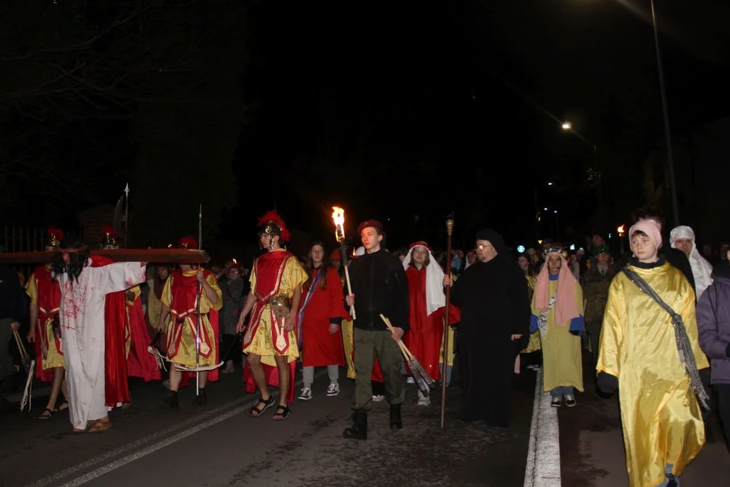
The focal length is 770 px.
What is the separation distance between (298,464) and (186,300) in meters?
3.30

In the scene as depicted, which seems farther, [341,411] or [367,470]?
[341,411]

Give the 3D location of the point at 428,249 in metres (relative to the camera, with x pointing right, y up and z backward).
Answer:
(0.76, -0.07, -9.38)

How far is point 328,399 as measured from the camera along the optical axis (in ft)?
29.8

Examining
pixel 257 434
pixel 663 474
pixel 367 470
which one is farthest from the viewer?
pixel 257 434

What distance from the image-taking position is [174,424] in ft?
25.3

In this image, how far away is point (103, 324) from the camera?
24.5 ft

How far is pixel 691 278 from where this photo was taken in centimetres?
660

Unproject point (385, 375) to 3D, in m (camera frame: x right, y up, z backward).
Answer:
(0.19, -1.27, -7.45)

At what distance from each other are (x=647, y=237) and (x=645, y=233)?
28mm

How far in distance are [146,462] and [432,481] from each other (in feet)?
7.53

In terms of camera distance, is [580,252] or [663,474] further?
[580,252]

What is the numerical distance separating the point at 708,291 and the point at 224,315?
8560mm

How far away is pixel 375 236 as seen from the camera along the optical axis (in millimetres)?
7593

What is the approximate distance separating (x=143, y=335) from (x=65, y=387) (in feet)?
7.08

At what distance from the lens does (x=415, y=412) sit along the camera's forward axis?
27.1 feet

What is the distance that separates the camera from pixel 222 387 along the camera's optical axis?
33.2 ft

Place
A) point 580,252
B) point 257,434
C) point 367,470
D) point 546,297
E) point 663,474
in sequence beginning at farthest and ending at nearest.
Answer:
1. point 580,252
2. point 546,297
3. point 257,434
4. point 367,470
5. point 663,474

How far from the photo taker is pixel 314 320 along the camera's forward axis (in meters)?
9.60

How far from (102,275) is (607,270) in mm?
5900

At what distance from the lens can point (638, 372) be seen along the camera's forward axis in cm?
503

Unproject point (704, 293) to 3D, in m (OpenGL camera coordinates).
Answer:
(2.16, -0.32, -4.98)

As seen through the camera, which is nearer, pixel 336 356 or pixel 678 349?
pixel 678 349
